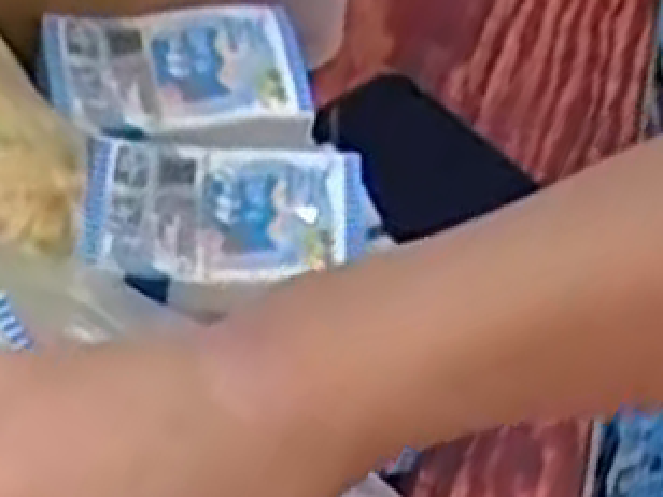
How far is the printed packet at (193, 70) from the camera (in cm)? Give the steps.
Opposite edges: (39, 77), (307, 68)
True size ≈ 11.1 cm
Size in the image = √((307 − 39)² + (77 − 68)²) = 268 px
Focal length ≈ 1560 px
Depth = focal length × true size / size in the image = 1560 × 11.1 / 268 = 64.6 cm
